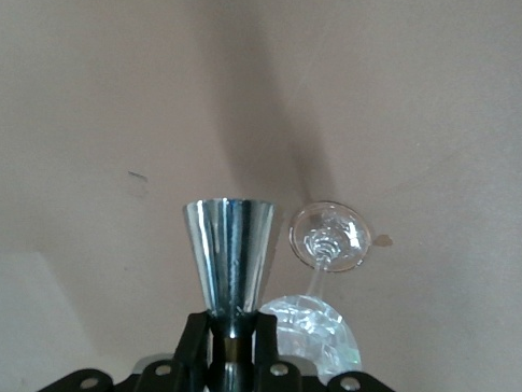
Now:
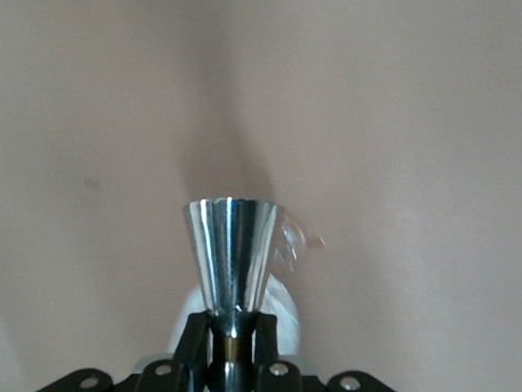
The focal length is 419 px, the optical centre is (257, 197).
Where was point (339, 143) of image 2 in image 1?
[415, 129]
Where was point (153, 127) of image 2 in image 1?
[194, 114]
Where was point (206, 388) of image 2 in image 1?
moved
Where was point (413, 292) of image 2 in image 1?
[502, 298]
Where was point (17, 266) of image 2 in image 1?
[74, 253]
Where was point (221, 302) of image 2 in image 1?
moved
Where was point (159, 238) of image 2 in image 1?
hidden
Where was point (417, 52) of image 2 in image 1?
out of view
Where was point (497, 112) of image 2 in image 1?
out of view
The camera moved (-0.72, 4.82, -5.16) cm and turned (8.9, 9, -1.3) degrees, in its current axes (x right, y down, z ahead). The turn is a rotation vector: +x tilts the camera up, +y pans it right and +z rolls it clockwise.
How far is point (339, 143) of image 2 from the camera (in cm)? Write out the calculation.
Match in image 1: (415, 129)
Lens distortion: small
With the camera's turn undone = (415, 129) rotated by (-8.9, -9, 1.3) degrees = (343, 199)
Disparity in y = 199 - 143 = 56 px
Pixels from centre = 199 - 197 = 2 px
Depth = (focal length * move down - pixels from centre * move ahead) / disparity = (419 * 4.82 - 2 * (-5.16)) / 56 = (2019.58 - (-10.32)) / 56 = 2029.9 / 56 = 36.2 cm
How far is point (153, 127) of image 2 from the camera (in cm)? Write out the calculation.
Match in image 1: (194, 114)
Lens distortion: small
With the camera's turn undone = (194, 114) rotated by (-8.9, -9, 1.3) degrees = (127, 176)
Disparity in y = 176 - 127 = 49 px
Pixels from centre = 176 - 197 = -21 px
Depth = (focal length * move down - pixels from centre * move ahead) / disparity = (419 * 4.82 - (-21) * (-5.16)) / 49 = (2019.58 - 108.36) / 49 = 1911.22 / 49 = 39.0 cm
